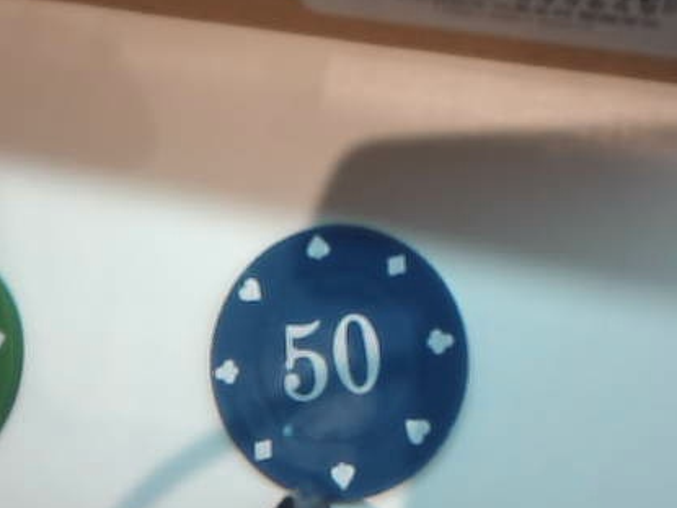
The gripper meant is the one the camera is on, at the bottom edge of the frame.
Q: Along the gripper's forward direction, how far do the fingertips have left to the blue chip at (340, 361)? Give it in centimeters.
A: Still 1.8 cm.
